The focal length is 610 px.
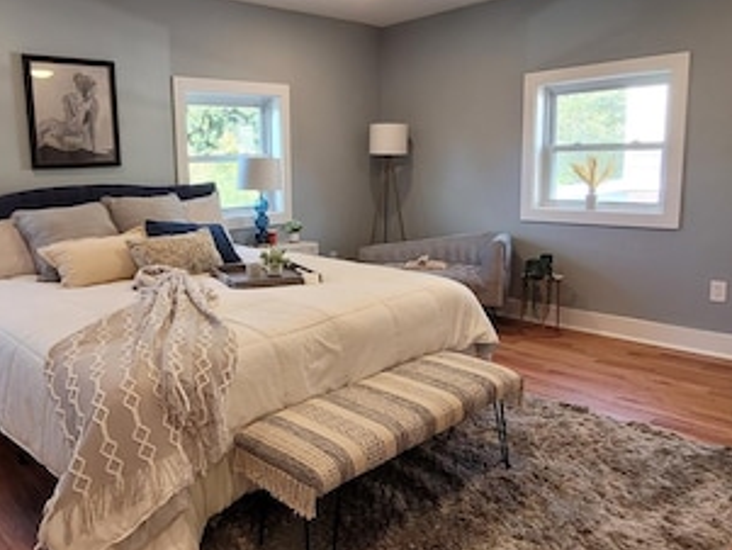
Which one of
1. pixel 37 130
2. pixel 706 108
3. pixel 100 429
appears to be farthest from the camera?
pixel 706 108

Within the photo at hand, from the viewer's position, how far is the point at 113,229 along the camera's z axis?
3307 mm

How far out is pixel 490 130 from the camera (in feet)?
16.2

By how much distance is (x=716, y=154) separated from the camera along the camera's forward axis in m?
4.05

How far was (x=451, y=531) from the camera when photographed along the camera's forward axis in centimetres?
224

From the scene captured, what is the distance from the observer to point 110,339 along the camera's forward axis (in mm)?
1947

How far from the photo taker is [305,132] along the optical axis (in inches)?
196

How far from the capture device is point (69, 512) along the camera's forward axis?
1.64m

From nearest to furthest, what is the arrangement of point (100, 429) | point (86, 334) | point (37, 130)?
point (100, 429) < point (86, 334) < point (37, 130)

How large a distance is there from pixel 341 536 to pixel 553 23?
150 inches

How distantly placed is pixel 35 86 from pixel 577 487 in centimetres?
339

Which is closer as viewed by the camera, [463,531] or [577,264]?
[463,531]

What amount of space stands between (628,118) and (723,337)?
4.97ft

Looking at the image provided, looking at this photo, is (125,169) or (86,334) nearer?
(86,334)

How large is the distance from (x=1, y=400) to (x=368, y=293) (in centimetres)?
150

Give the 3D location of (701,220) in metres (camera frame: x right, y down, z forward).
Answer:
(2.00, -0.35, 4.16)

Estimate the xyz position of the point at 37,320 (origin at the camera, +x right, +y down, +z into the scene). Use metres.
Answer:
(-1.27, 0.17, 2.16)

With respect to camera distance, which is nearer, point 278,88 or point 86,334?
point 86,334

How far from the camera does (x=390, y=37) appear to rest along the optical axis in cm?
542

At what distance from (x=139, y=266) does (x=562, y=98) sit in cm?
333

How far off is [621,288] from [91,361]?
3749 mm

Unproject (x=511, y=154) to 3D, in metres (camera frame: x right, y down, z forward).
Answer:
(1.04, -0.93, 4.84)

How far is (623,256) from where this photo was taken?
4.49 metres
